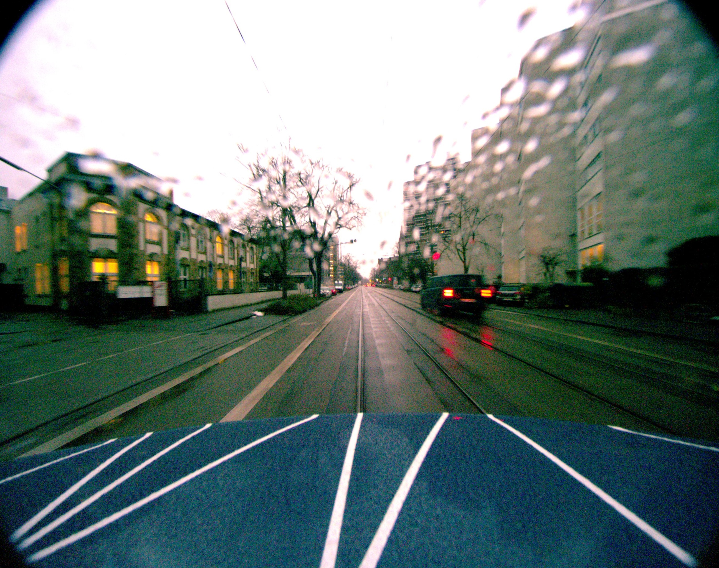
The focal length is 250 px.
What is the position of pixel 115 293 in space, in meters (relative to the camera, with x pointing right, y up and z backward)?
(-12.86, -0.35, -13.21)

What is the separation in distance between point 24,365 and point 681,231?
30.4 metres

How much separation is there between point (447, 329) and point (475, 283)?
2207 millimetres

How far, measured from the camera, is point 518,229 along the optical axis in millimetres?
30908

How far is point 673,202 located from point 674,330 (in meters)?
14.9

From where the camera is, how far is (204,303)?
14329mm

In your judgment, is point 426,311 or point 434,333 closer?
point 434,333

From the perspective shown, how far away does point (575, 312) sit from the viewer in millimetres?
13306

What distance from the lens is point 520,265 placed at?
101 feet

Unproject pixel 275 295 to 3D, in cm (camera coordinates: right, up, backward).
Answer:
(-870, -89, -2579)

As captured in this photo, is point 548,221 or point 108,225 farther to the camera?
point 548,221

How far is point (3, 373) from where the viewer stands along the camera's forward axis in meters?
5.19

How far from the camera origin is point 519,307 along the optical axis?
16888 millimetres

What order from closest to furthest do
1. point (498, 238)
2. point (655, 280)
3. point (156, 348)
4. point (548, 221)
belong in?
1. point (156, 348)
2. point (655, 280)
3. point (548, 221)
4. point (498, 238)

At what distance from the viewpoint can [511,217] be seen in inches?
1230

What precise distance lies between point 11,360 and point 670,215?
30.8m

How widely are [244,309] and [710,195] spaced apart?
30301 mm

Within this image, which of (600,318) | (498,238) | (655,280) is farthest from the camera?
(498,238)

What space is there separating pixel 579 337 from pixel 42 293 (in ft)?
108

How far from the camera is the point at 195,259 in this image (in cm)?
2277

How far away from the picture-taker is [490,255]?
39.0 metres

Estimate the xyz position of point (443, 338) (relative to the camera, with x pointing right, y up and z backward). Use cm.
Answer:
(247, -155, -760)

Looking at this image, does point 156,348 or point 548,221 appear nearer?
point 156,348
